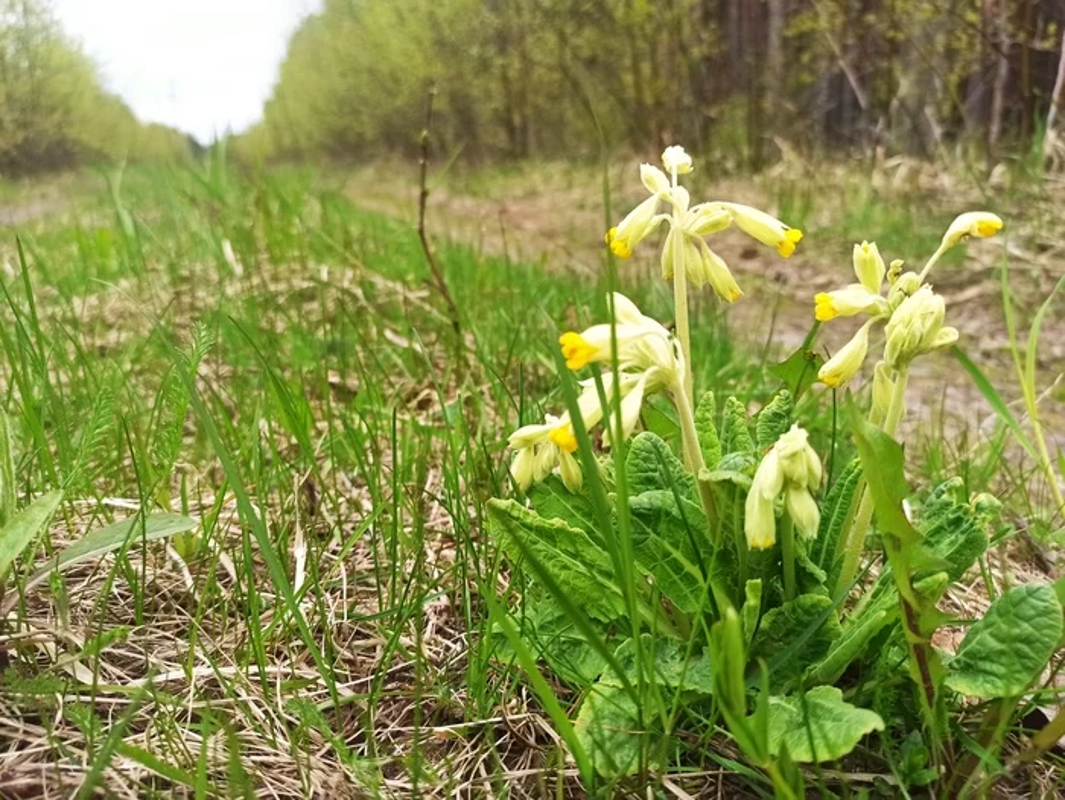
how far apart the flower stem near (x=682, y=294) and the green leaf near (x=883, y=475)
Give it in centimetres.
Around 8.7 centimetres.
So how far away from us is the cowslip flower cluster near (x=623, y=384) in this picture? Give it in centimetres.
Around 34.3 centimetres.
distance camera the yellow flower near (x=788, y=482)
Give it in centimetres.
That's 33.0 centimetres.
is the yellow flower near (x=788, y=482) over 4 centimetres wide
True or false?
False
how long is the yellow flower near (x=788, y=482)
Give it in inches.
About 1.4 inches.
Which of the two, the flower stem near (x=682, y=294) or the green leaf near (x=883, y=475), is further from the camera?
The flower stem, by depth.
